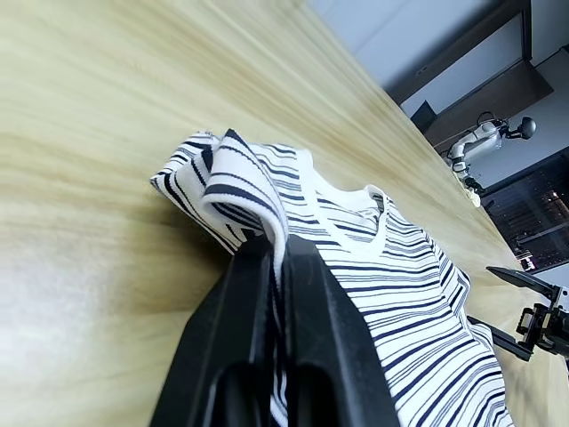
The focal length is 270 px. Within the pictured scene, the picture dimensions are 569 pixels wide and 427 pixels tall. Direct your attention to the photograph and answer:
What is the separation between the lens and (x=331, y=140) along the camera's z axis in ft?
1.076

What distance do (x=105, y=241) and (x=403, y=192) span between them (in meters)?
0.420

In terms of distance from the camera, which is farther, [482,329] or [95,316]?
[482,329]

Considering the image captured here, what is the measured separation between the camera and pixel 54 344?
0.259 ft

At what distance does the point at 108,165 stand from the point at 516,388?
1.867ft

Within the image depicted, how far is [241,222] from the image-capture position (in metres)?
0.089

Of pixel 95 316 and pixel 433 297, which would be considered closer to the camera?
pixel 95 316

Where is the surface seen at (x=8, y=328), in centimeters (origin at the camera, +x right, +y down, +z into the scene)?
(-7.8, 2.8, 7.4)

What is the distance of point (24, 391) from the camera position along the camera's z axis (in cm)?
7.1

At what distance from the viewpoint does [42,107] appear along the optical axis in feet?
0.346

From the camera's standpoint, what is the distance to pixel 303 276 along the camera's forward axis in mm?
67

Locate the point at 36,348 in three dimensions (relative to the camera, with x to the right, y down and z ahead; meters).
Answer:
(-0.072, 0.034, 0.076)

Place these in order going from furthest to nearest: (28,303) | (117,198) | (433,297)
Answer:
(433,297), (117,198), (28,303)

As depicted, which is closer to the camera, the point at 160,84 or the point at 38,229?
the point at 38,229

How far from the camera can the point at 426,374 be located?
0.192 meters

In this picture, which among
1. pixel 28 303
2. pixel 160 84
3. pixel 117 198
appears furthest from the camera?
pixel 160 84

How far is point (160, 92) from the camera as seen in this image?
0.162 meters

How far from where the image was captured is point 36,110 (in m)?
0.103

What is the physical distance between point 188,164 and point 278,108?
21.0 cm

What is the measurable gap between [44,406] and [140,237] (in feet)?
0.192

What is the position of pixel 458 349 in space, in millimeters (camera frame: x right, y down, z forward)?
(150, 105, 236)

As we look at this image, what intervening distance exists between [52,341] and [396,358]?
183mm

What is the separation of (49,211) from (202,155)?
2.22 inches
